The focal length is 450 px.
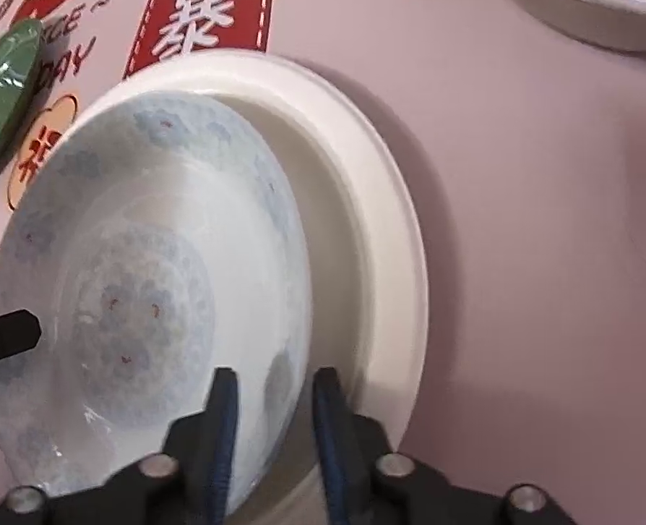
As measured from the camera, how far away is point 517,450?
11.3 cm

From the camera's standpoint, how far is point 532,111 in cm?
13.4

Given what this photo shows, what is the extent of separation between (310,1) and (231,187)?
0.10 meters

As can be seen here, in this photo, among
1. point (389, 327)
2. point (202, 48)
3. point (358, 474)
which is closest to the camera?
point (358, 474)

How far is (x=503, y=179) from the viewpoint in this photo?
13.3 centimetres

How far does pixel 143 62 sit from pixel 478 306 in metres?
0.21

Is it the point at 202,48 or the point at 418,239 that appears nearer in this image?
the point at 418,239

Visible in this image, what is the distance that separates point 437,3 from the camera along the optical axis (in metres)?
0.16

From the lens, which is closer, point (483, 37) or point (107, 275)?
point (483, 37)

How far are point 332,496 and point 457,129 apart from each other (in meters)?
0.12

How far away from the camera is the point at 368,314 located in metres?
0.12

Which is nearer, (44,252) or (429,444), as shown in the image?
(429,444)

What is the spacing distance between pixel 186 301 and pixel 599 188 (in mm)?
150

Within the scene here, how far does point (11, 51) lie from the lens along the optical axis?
0.29 meters

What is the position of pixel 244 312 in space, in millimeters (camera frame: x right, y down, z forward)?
(-26, 17, 145)

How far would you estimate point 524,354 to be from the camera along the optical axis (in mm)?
119

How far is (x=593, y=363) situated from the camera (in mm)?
111

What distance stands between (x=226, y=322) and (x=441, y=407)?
76mm

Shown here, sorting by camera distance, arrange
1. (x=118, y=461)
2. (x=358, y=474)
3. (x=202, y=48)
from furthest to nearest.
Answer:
(x=202, y=48) > (x=118, y=461) > (x=358, y=474)

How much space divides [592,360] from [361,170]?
0.09m

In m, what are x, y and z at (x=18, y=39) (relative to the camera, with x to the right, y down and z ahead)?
(-0.265, -0.203, 0.287)

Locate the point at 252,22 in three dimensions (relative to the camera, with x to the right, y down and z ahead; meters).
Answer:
(-0.032, -0.118, 0.192)

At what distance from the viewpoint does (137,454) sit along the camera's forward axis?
0.15m
